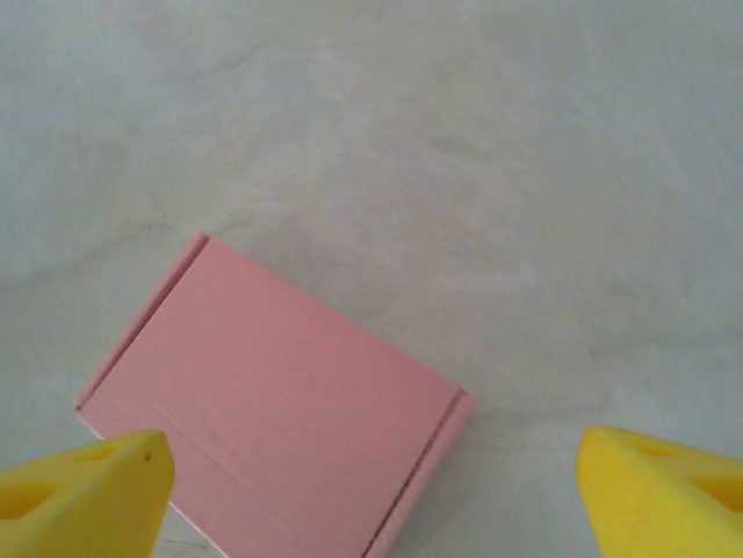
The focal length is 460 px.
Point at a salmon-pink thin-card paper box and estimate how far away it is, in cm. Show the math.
Location: (310, 433)
Opposite edges: (198, 528), (332, 310)
Apparent size = sqrt((332 - 198)^2 + (528 - 310)^2) = 256 px
Physical size: about 10.4 cm
Depth = focal length * physical size / apparent size = 460 * 10.4 / 256 = 18.7 cm
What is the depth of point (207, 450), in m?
0.19
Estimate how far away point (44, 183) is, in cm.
32.4
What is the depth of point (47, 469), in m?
0.07
